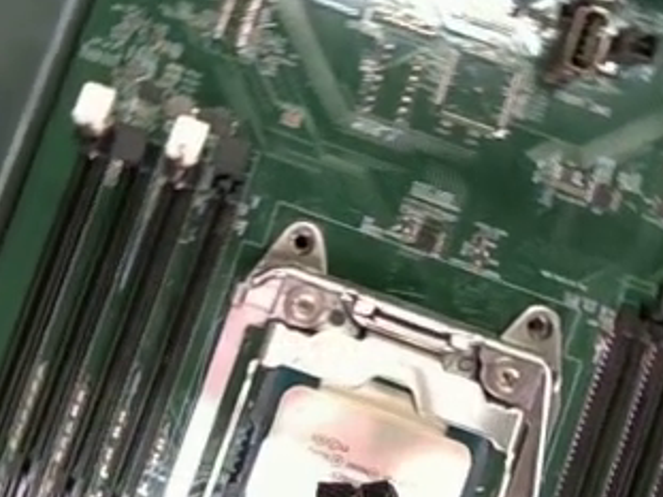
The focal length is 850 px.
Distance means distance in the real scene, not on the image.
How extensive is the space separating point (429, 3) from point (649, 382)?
97mm

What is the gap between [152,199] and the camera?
0.598ft

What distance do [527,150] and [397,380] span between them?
0.193 feet

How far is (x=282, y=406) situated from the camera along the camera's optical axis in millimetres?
181

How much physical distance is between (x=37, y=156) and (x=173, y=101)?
33mm

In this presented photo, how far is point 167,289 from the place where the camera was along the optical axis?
18.5 centimetres

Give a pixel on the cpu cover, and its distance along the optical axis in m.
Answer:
(301, 310), 0.184 m

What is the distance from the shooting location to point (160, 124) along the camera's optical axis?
18.7 cm

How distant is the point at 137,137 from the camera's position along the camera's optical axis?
6.60 inches

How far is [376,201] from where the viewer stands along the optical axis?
0.189 metres

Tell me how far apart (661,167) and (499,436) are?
0.230ft

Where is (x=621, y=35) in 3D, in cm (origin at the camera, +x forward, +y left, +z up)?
(18.5, -6.4, 4.7)

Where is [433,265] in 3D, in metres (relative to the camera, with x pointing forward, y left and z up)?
(0.190, -0.023, -0.003)

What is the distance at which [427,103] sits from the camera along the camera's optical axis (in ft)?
0.621

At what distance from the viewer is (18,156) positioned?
0.589 ft
